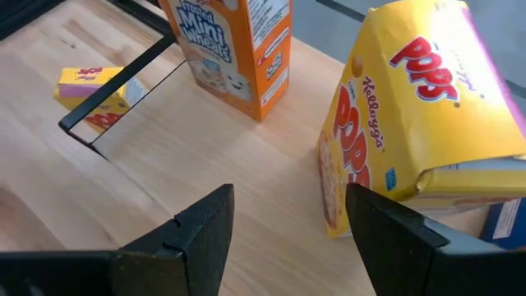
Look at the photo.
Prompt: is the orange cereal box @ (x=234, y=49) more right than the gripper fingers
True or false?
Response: False

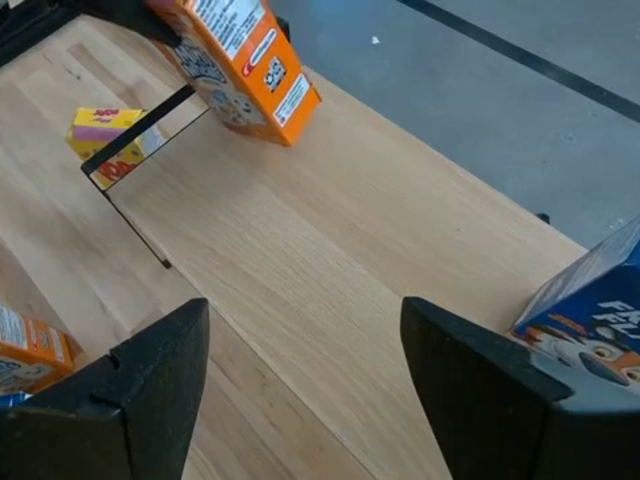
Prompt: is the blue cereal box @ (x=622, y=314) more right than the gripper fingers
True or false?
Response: True

